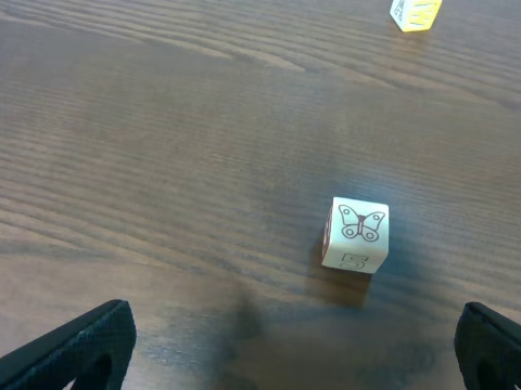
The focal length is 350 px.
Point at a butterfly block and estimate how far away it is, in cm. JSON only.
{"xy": [356, 231], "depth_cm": 17.8}
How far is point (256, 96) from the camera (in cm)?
26.9
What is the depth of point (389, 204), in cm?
22.7
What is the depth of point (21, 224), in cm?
20.3
